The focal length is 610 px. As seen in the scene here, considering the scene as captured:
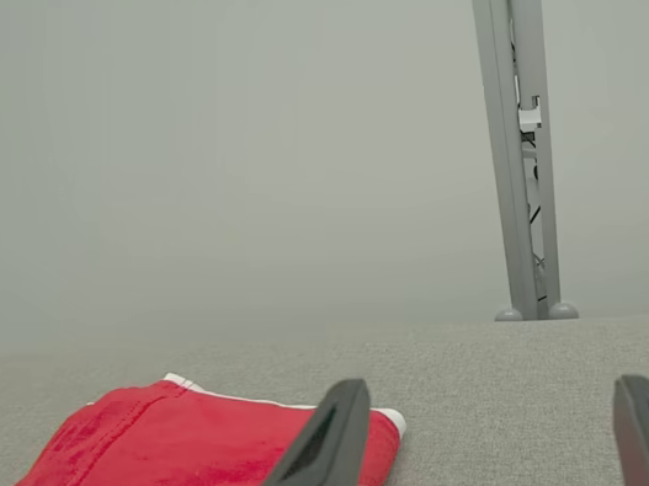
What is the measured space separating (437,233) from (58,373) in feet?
1.418

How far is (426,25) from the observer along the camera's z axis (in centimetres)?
69.8

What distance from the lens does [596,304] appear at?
73.3cm

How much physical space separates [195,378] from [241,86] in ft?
1.347

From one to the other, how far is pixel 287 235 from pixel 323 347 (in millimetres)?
351

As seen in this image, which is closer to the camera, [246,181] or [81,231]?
[246,181]

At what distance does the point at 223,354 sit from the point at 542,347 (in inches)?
10.79

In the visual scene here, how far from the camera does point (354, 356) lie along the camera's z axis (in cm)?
48.7

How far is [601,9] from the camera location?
0.626 m

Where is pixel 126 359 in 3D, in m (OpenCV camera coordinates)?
(-0.174, 0.108, 0.596)

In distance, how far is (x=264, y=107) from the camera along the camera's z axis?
2.635 ft

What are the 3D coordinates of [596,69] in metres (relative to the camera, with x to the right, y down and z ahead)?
(0.292, -0.193, 0.646)

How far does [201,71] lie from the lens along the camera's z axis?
2.676 feet

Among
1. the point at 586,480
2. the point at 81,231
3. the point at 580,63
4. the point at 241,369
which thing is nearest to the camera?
the point at 586,480

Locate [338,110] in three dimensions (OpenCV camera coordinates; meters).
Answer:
(0.019, -0.155, 0.770)

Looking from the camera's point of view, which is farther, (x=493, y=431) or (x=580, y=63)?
(x=580, y=63)

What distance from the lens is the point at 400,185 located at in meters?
0.771

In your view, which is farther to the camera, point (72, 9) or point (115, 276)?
point (115, 276)

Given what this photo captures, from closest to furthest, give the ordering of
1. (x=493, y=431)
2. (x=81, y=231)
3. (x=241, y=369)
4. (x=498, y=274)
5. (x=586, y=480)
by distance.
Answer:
1. (x=586, y=480)
2. (x=493, y=431)
3. (x=241, y=369)
4. (x=498, y=274)
5. (x=81, y=231)

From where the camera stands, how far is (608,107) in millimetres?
653

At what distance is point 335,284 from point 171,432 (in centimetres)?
53.9

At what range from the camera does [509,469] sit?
30.3 centimetres

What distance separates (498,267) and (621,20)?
31.3cm
